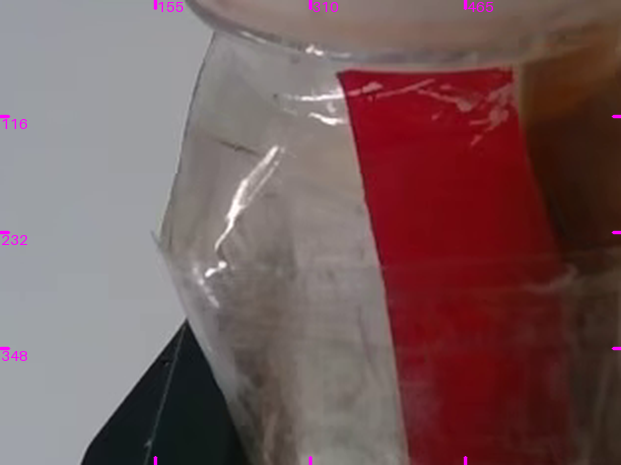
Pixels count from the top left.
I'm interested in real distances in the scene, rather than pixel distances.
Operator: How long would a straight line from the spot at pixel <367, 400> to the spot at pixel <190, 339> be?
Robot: That's roughly 22 mm.
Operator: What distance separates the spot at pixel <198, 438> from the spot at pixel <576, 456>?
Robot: It's about 32 mm.
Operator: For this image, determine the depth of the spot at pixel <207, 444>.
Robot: The spot at pixel <207, 444> sits about 67 mm away.
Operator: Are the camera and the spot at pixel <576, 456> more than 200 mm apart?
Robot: no
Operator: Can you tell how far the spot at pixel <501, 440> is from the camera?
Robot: That's 62 mm.
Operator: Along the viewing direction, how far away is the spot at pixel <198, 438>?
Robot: The camera is 68 mm from the spot at pixel <198, 438>.
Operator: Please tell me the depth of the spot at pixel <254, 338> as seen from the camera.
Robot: About 65 mm.
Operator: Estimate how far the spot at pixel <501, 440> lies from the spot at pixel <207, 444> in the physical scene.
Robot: Somewhere around 24 mm.
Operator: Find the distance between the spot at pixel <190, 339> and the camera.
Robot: About 77 mm from the camera.
